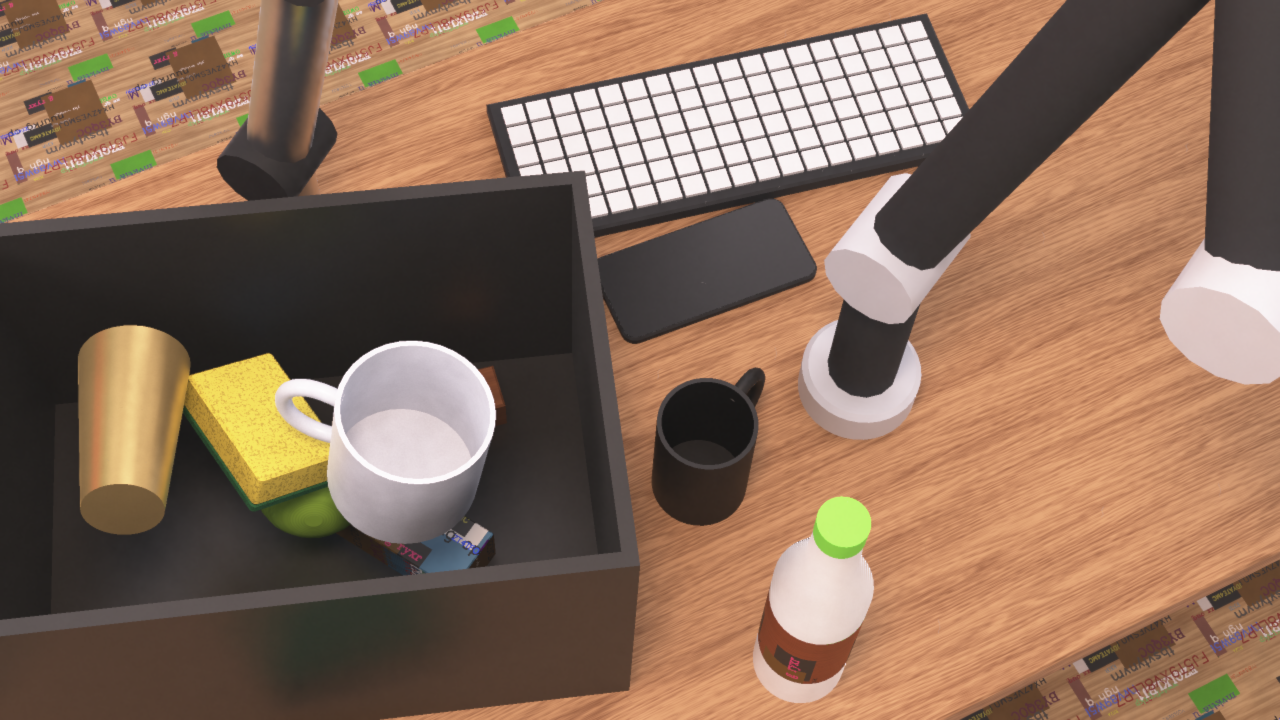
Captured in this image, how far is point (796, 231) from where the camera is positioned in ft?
4.420

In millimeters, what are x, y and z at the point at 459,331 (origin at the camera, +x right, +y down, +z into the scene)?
(-124, -20, 1250)

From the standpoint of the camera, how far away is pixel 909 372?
1.264 meters

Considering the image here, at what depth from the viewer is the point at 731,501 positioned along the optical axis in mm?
1222

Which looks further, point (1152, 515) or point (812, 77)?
point (812, 77)

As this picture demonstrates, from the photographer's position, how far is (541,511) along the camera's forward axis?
1241 millimetres

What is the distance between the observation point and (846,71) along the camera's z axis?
1.407 m

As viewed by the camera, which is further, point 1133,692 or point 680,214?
point 1133,692

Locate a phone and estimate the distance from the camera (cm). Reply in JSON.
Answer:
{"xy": [704, 270], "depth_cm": 132.9}

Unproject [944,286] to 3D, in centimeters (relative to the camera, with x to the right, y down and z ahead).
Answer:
(22.4, -5.4, 133.8)

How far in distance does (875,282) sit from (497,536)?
1.042 feet

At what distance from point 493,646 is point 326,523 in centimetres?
14.6

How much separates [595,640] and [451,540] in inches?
5.77

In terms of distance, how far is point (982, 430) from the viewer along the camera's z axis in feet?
4.211

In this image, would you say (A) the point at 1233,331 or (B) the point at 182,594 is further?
(B) the point at 182,594

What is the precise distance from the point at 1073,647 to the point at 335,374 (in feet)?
1.768

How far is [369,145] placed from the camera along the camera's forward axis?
138.1 cm

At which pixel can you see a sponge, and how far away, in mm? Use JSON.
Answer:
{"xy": [255, 432], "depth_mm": 1090}

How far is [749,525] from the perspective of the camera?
4.081 feet
